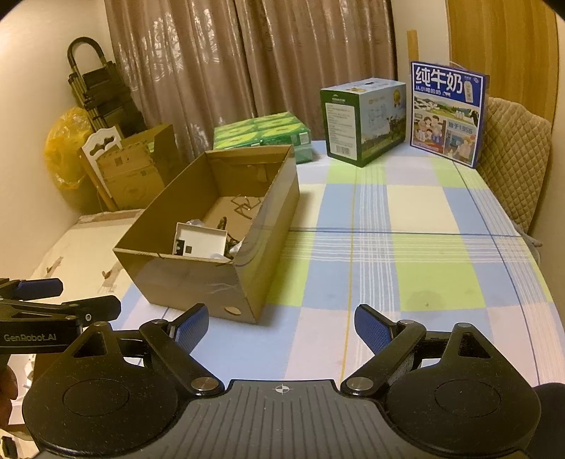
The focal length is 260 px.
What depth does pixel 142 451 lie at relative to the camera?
3.3 centimetres

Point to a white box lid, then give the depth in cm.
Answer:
[201, 240], 43.3 cm

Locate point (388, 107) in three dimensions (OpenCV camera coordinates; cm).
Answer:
(30.2, -38.6, 62.8)

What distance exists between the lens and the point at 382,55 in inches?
46.12

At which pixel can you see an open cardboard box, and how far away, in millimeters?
(198,279), 323 millimeters

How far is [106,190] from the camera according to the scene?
4.142ft

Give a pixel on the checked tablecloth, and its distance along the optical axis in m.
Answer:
(388, 247), 0.443 m

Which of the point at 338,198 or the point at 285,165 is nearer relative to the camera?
the point at 285,165

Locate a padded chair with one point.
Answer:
[511,170]

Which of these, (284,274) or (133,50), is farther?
(133,50)

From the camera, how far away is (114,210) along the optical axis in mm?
1341

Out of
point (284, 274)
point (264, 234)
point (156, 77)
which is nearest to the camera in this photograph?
point (264, 234)

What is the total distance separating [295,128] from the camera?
2.249 ft

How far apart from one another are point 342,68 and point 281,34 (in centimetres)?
41.8

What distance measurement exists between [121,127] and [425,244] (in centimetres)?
201.1

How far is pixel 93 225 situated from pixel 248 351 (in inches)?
56.24

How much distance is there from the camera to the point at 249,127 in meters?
0.749

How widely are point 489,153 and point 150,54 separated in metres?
2.023

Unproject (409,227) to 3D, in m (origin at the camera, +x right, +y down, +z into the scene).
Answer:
(0.249, -0.032, 0.471)

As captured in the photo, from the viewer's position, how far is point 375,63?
1.238 m

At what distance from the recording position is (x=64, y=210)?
49.93 inches
